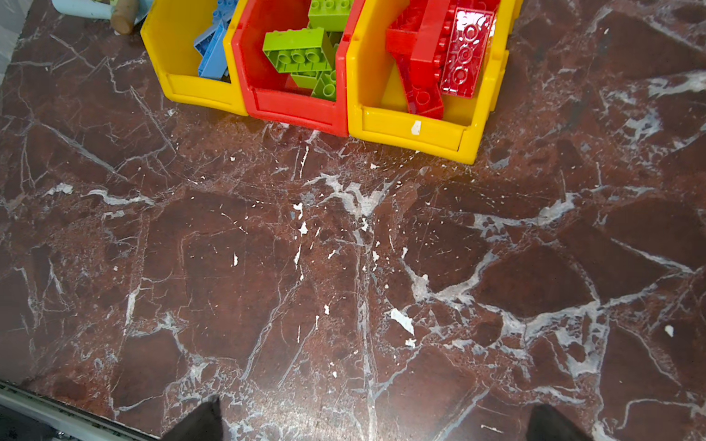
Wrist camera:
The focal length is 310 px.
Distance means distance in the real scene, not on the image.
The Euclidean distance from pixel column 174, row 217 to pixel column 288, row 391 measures 23.3 centimetres.
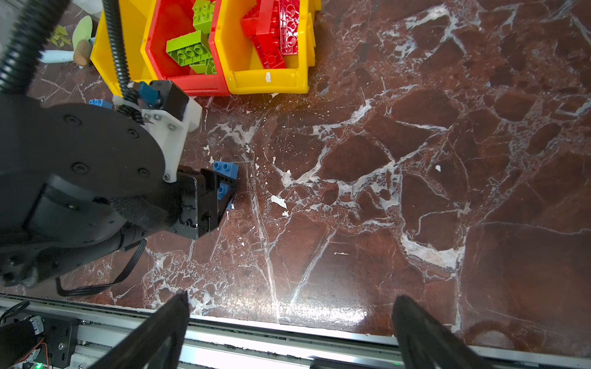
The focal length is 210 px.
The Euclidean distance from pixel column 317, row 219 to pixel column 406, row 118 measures 16.7 centimetres.
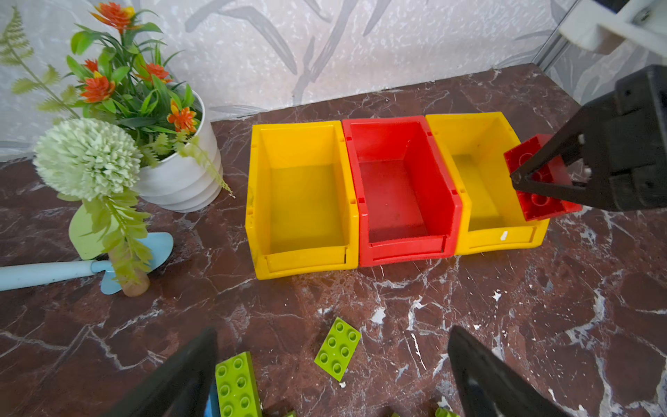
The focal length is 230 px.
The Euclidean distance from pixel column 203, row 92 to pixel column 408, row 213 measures 39.1 centimetres.
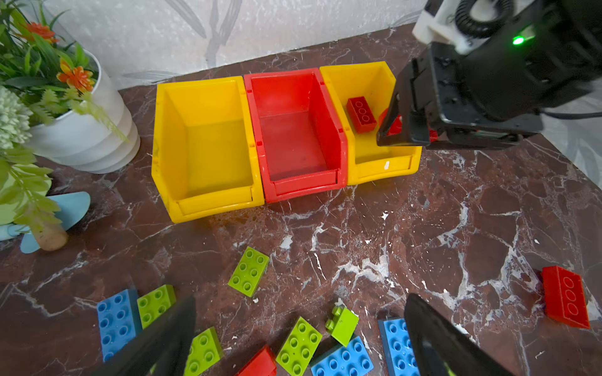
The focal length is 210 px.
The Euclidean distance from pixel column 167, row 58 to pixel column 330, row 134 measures 35.7 centimetres.
